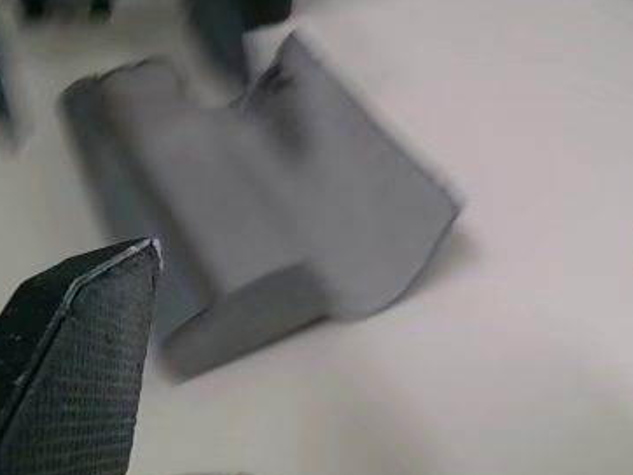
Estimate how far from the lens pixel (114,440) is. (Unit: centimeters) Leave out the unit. 8.2
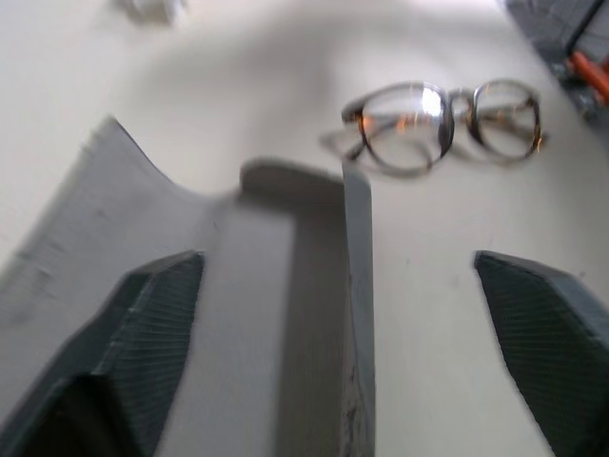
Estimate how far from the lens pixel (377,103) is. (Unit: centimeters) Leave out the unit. 23.6
